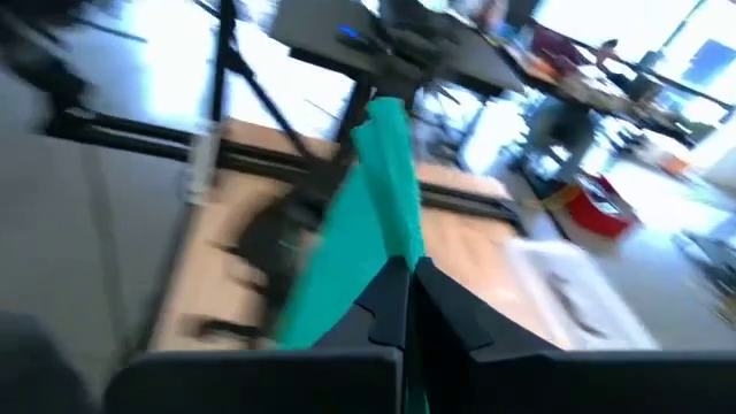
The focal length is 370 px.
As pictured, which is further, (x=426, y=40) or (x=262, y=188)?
(x=262, y=188)

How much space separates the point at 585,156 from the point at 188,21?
3.27 m

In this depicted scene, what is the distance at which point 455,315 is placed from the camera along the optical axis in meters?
0.07

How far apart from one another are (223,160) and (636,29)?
3.99m

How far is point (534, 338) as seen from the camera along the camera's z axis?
0.203 feet

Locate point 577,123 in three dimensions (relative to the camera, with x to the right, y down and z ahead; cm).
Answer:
(155.0, -64.3, 281.9)

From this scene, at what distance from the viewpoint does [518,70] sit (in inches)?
86.33

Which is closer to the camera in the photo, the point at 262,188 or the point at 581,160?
the point at 262,188

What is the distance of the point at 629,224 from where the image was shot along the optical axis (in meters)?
2.82

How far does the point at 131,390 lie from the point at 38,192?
1851 mm

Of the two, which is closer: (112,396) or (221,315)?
(112,396)

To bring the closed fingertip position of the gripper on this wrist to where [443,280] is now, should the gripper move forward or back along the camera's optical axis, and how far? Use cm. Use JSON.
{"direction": "back", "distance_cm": 2.1}

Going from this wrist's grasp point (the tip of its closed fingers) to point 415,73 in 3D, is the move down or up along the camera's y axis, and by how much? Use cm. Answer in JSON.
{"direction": "up", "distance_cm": 19.0}

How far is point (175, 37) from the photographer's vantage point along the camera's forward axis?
261.8 cm

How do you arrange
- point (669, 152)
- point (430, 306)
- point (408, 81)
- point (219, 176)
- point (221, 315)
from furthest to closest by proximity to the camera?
point (669, 152), point (219, 176), point (221, 315), point (408, 81), point (430, 306)

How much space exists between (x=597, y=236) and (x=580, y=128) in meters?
0.84

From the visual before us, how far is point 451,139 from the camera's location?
302.0 cm

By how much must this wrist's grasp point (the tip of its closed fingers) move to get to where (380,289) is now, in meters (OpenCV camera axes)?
(-0.009, -0.001, -0.027)

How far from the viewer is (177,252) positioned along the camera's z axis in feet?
1.86

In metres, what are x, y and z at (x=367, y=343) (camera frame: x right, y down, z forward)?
(-0.001, 0.022, 0.060)

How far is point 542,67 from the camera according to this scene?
227.8 centimetres

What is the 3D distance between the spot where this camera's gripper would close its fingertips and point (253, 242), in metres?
0.28

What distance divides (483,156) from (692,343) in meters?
1.85

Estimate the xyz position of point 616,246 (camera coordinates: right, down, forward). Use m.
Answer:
(1.851, 0.297, 2.818)

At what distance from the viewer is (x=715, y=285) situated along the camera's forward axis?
113.37 inches

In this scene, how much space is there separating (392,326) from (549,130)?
3.27m

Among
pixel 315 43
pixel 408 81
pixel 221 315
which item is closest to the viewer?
pixel 408 81
